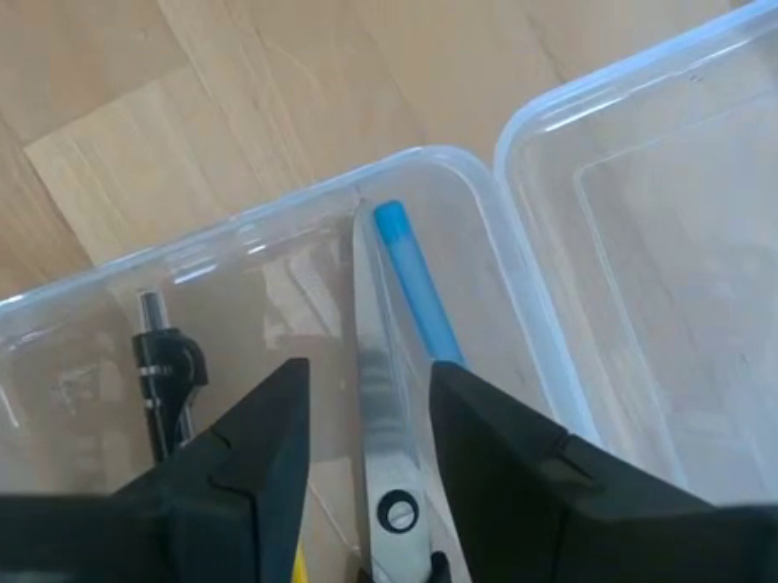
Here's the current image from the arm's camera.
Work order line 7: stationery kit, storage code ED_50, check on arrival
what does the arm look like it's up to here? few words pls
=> Reaching into a container to grab something
How far away along the pointing direction is the scissors near [388, 446] from the gripper fingertips?
=> Around 1.1 in
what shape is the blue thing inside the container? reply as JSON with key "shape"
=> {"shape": "long thin cylinder"}
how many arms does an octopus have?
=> An octopus has eight arms.
Aligning with the blue pen near [415, 289]. Lateral correction? Vertical correction?
=> 0.6 in to the right, then 0.3 in up
Give me the in-plane correction for aiming the gripper at the scissors near [388, 446].
=> 0.3 in to the right, then 1.2 in down
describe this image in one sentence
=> Dark gripper fingers reach over a clear plastic container holding scissors, a blue pen and a black and metal tool, with another clear plastic piece beside it on a wooden surface.
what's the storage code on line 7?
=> The storage code is ED_50.
